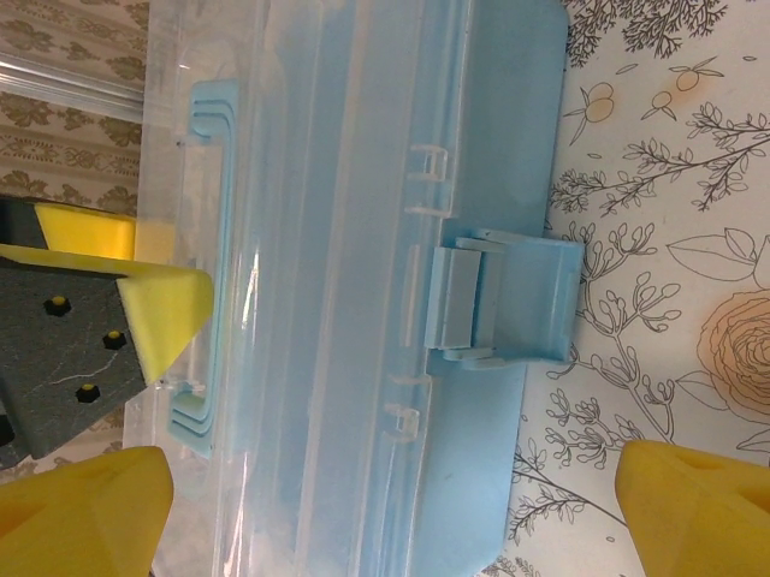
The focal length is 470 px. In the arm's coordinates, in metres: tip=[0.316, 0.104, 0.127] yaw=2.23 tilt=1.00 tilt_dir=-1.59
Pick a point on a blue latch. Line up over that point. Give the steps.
Blue latch: at (499, 301)
Spot straight below the gripper: (640, 409)
Error right in the image ≈ -0.025 m
Error up in the image ≈ 0.038 m
Image right, in the arm's axes = (cos(yaw), sin(yaw)) = (cos(2.23), sin(2.23)) = (-0.612, 0.790)
Image up, in the arm's axes = (-sin(yaw), cos(yaw)) = (-0.790, -0.612)
Move = error right * image right + error up * image up = -0.025 * (-0.612, 0.790) + 0.038 * (-0.790, -0.612) = (-0.015, -0.043) m
Goal = tip + move = (0.316, 0.104) + (-0.015, -0.043) = (0.301, 0.061) m
Length of the move = sqrt((-0.015)^2 + (-0.043)^2) = 0.046 m
Already lined up (within 0.02 m)? 0.046 >= 0.02, so no
